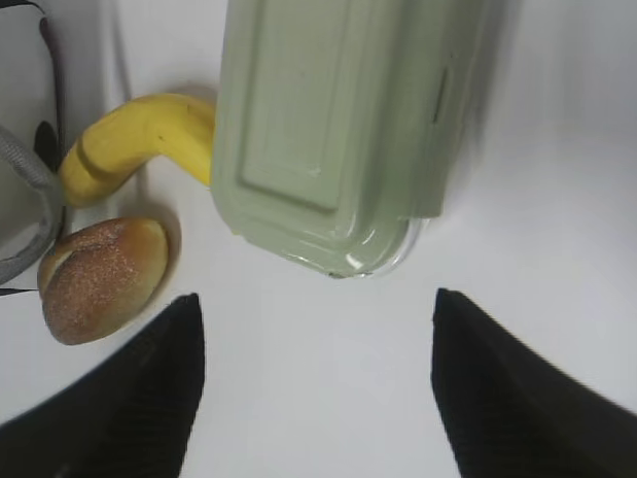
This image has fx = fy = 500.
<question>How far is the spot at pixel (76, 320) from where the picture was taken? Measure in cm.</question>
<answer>Approx. 31.8 cm</answer>
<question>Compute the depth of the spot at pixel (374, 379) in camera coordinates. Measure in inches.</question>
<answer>Approx. 10.1 in</answer>
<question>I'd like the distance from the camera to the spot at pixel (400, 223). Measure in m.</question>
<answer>Approx. 0.177 m</answer>
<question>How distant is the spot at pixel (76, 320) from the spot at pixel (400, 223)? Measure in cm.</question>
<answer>Approx. 23.4 cm</answer>
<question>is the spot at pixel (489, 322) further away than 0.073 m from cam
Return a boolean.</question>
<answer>True</answer>
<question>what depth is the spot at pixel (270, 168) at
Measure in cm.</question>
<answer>Approx. 20.3 cm</answer>
